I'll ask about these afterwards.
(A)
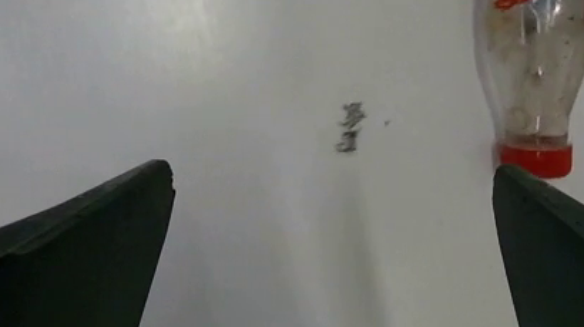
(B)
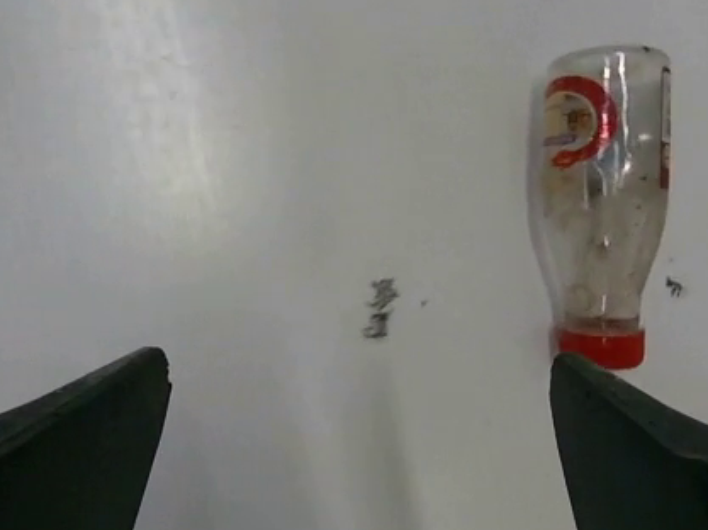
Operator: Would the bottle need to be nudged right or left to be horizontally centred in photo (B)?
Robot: left
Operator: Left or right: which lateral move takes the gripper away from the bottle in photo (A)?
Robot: left
